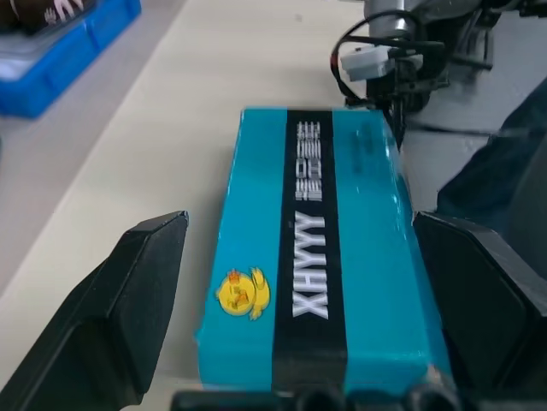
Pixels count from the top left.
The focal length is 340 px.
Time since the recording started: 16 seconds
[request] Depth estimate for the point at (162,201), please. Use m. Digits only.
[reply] 0.345
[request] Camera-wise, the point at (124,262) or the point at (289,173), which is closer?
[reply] point at (124,262)
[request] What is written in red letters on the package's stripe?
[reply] The letters on the stripe are white, not red, and they read XHYYY.
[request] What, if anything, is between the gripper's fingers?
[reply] A teal package with a black stripe
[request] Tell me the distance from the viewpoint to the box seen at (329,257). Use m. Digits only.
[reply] 0.221
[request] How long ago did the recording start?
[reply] The recording started 16 seconds ago.
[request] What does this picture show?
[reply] A gripper's black fingers are on either side of a shiny teal package with a black stripe on a pale surface, with a blue bin and some robotic equipment in the background.
